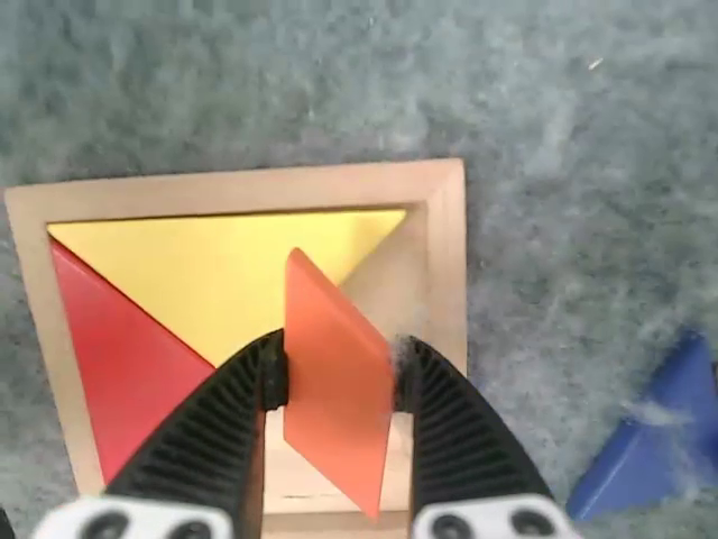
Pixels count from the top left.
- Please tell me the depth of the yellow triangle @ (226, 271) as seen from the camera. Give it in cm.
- 14.5 centimeters
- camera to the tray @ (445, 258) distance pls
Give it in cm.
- 14.1 centimeters
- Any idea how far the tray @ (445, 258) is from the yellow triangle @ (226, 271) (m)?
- 0.062 meters
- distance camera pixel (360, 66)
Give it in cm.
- 13.6 centimeters
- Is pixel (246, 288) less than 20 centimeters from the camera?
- yes
